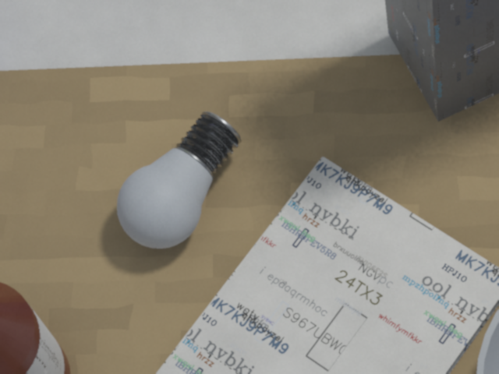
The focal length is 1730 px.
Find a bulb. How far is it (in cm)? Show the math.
Pixel: (175, 185)
Edges: (129, 236), (235, 130)
Span in pixels = sqrt((235 - 129)^2 + (236 - 130)^2) = 150 px
True span: about 7.6 cm
Depth = focal length * true span / span in pixels = 1730 * 7.6 / 150 = 87.7 cm
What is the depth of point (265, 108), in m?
0.91
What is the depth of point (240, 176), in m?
0.90
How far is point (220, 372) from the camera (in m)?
0.85
